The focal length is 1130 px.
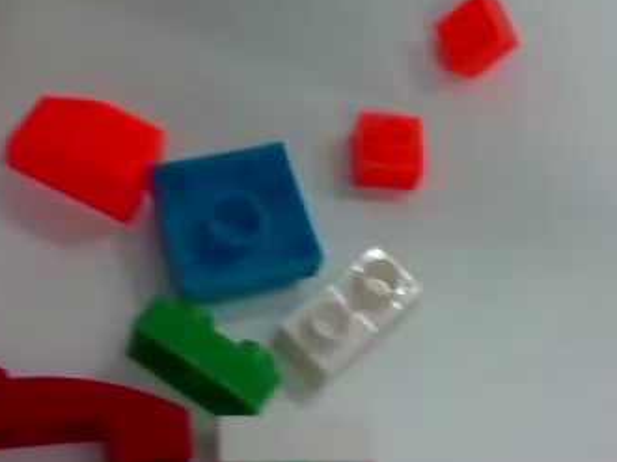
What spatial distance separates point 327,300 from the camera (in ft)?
0.804

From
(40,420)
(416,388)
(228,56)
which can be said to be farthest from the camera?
(228,56)

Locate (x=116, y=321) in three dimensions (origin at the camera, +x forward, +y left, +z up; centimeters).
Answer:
(24.5, 4.2, -2.0)

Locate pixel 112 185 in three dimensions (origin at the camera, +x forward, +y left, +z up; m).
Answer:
(0.247, 0.043, 0.010)

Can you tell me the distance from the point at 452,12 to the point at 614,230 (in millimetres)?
69

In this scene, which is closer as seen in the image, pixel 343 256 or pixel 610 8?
pixel 343 256

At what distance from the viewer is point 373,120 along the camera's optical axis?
273 mm

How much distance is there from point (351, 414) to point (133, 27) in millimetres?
113

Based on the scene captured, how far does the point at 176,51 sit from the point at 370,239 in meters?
0.069

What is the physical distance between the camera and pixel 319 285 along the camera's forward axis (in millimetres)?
258

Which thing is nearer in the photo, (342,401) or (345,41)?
(342,401)

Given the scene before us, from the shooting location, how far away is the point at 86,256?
251 mm

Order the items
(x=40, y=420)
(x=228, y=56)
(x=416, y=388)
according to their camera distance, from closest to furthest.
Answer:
1. (x=40, y=420)
2. (x=416, y=388)
3. (x=228, y=56)

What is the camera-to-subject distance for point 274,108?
28.0 centimetres

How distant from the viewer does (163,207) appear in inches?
9.87

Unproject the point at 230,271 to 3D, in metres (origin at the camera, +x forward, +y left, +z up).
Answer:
(0.246, 0.017, -0.009)

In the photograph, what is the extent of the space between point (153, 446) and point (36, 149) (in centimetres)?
7.3

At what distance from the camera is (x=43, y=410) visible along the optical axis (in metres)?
0.219

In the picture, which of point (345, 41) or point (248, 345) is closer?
point (248, 345)

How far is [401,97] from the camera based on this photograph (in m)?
0.289

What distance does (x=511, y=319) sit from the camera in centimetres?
26.2

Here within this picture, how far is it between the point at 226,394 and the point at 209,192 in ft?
0.162

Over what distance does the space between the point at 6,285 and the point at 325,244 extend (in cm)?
7.2
